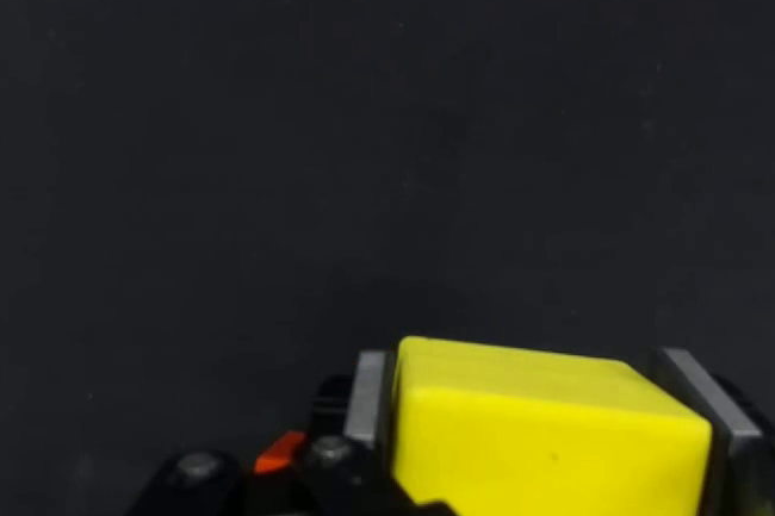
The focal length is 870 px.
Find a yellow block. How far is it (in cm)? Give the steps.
Position in the image: (547, 442)
Endpoints: (396, 446), (701, 483)
Apparent size = sqrt((701 - 396)^2 + (483 - 446)^2) = 307 px
Actual size ≈ 4.9 cm
Distance = focal length * actual size / apparent size = 870 * 4.9 / 307 = 13.9 cm
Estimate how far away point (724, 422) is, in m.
0.139
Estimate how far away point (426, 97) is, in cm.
28.9
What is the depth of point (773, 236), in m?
0.281
